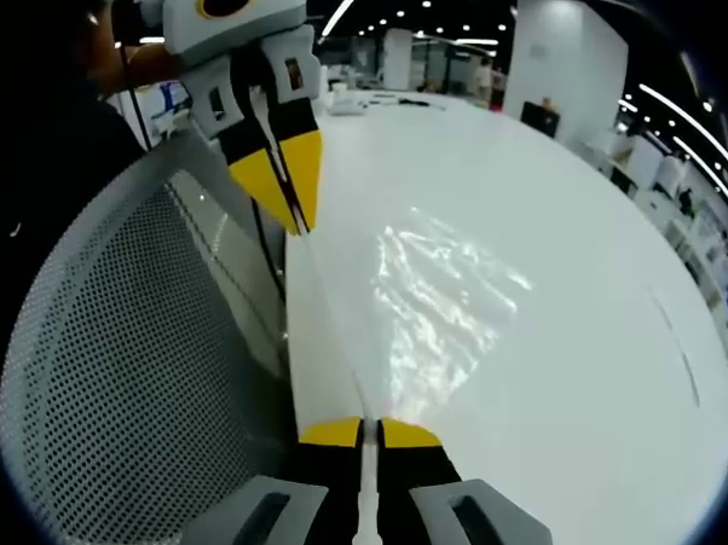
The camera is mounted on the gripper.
- Could you estimate how far the spot at pixel (x=151, y=277) is from the camera? Roughly is fine.
- 0.14m
- Estimate the real-world distance between the spot at pixel (x=346, y=260) and the spot at pixel (x=151, y=277). Roughly is fine.
- 0.18m
- Say the depth of the spot at pixel (x=346, y=260). Roughly is fine.
- 0.25m
